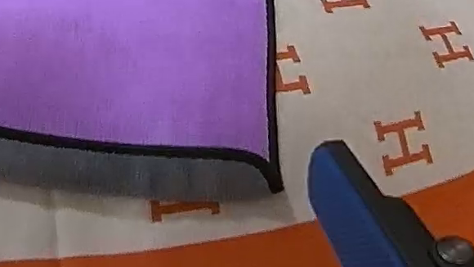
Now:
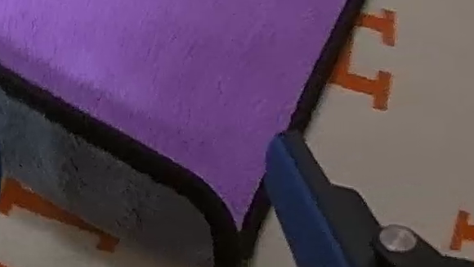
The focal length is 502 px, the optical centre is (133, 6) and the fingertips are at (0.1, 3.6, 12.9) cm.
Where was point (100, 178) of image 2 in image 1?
[202, 174]
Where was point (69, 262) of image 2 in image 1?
[202, 228]
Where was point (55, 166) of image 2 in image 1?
[179, 181]
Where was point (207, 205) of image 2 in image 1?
[253, 160]
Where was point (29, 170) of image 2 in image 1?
[165, 191]
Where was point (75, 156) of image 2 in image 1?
[187, 169]
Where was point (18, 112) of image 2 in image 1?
[153, 163]
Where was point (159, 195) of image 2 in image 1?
[230, 167]
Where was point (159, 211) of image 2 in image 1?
[232, 175]
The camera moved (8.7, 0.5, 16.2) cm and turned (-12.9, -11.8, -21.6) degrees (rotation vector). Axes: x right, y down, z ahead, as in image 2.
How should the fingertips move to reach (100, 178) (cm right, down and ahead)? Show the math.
In image 1: (202, 174)
Lens distortion: small
Without the rotation = (202, 174) rotated by (12.9, 11.8, 21.6) degrees = (257, 94)
Disparity in x = 257 - 100 = 157 px
Pixels from centre = 257 - 133 = 124 px
Depth = (focal length * move right - pixels from centre * move ahead) / disparity = (502 * 8.7 - 124 * 16.2) / 157 = (4367.4 - 2008.8) / 157 = 2358.6 / 157 = 15.0 cm
Right of the camera: about -1.0 cm
Down from the camera: about 5.3 cm
Offset = (right, down, depth) - fingertips = (-1.0, 5.3, 15.0) - (0.1, 3.6, 12.9) = (-1.1, 1.7, 2.1) cm
If I closed now, would that point be between the fingertips? no
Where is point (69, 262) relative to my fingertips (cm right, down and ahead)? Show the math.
In image 1: (202, 228)
Lens distortion: significant, but it mostly cancels in the depth
Without the rotation = (202, 228) rotated by (12.9, 11.8, 21.6) degrees = (236, 138)
Disparity in x = 236 - 69 = 167 px
Pixels from centre = 236 - 133 = 103 px
Depth = (focal length * move right - pixels from centre * move ahead) / disparity = (502 * 8.7 - 103 * 16.2) / 167 = (4367.4 - 1668.6) / 167 = 2698.8 / 167 = 16.2 cm
Right of the camera: about -2.3 cm
Down from the camera: about 9.1 cm
Offset = (right, down, depth) - fingertips = (-2.3, 9.1, 16.2) - (0.1, 3.6, 12.9) = (-2.4, 5.5, 3.3) cm
If I closed now, would that point be between the fingertips? no
